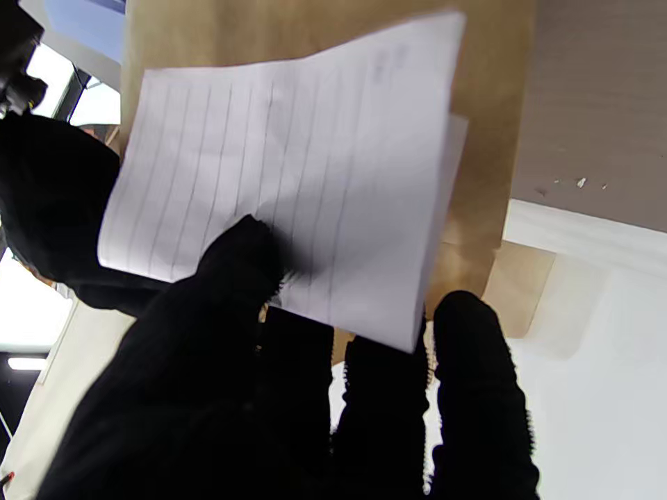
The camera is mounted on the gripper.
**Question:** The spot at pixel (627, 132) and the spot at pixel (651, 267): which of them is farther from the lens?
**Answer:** the spot at pixel (651, 267)

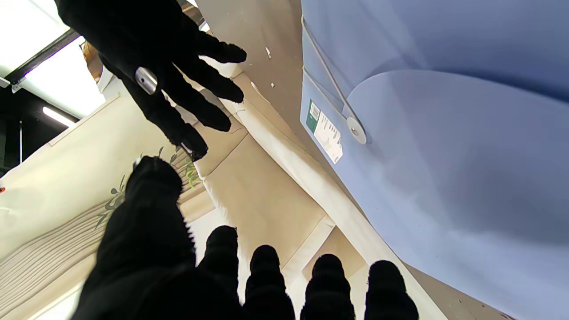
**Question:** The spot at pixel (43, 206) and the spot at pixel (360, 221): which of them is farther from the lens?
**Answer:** the spot at pixel (43, 206)

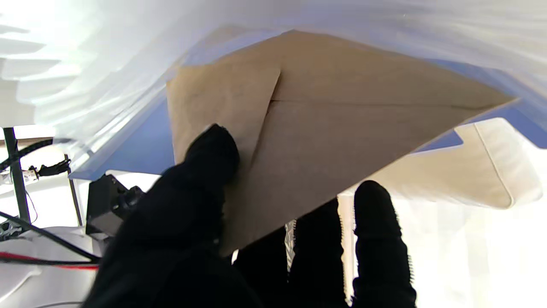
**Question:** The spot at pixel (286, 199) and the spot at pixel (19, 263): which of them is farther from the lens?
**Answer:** the spot at pixel (19, 263)

